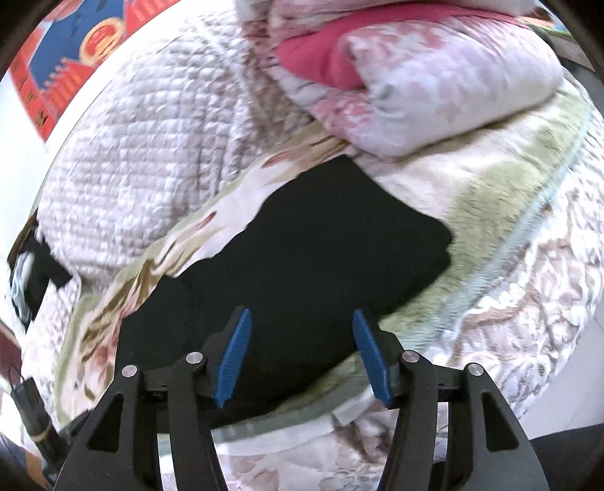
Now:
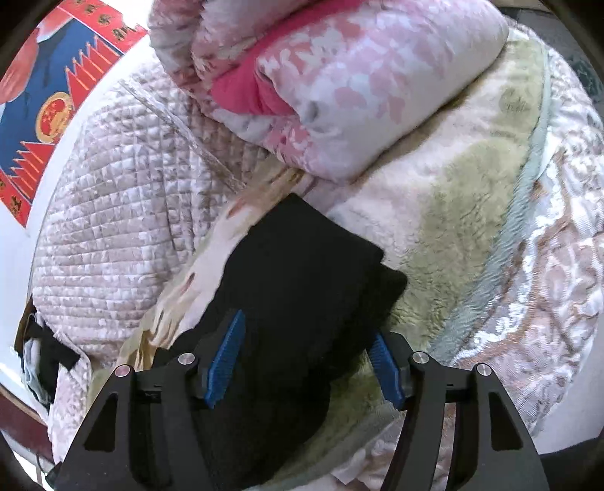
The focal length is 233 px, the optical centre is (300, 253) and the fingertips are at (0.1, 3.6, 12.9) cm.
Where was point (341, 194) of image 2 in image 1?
[383, 169]
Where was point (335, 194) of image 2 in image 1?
[377, 168]
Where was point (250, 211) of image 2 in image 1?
[290, 165]
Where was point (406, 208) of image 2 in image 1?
[444, 190]
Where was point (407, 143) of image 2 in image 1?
[450, 144]
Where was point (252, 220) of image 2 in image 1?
[291, 173]
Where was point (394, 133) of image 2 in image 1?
[444, 131]
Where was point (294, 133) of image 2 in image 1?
[351, 107]
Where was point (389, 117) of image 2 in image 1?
[445, 117]
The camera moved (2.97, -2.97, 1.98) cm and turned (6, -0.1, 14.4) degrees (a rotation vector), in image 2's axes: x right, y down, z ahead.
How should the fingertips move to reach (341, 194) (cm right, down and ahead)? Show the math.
Match in image 1: (383, 169)
Lens distortion: too large to triangulate
Estimated depth: about 21.8 cm
Right of the camera: about 4.0 cm
Down from the camera: about -5.7 cm
Offset = (right, down, depth) - fingertips = (4.0, -5.7, 21.8) - (0.1, 3.6, 12.9) = (3.9, -9.3, 8.9) cm
Between the fingers? no
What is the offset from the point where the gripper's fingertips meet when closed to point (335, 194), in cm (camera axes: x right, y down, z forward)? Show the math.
Match in image 1: (377, 168)
Lens distortion: too large to triangulate
Estimated depth: about 22.7 cm
Right of the camera: about 3.5 cm
Down from the camera: about -5.9 cm
Offset = (right, down, depth) - fingertips = (3.5, -5.9, 22.7) - (0.1, 3.6, 12.9) = (3.4, -9.5, 9.8) cm
Between the fingers? no
